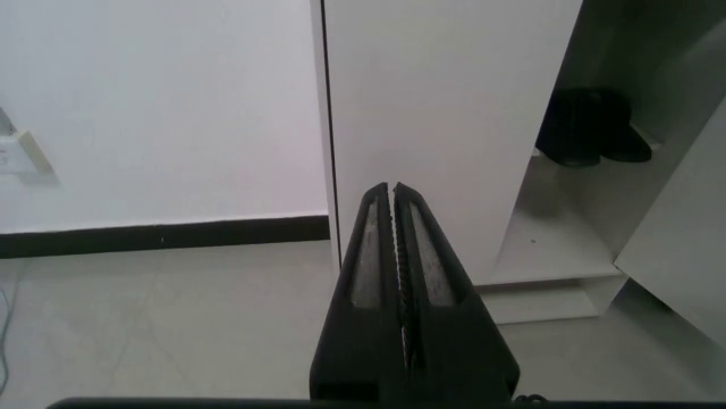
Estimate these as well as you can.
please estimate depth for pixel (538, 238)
638 millimeters.
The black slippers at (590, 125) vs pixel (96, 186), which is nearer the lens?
The black slippers at (590, 125).
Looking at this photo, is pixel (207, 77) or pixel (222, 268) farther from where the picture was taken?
Pixel (222, 268).
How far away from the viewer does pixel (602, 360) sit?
611 millimeters.
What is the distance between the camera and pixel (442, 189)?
437 millimeters.
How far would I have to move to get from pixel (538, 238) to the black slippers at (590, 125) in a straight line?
206 millimeters.
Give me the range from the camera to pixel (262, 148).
668 millimeters.
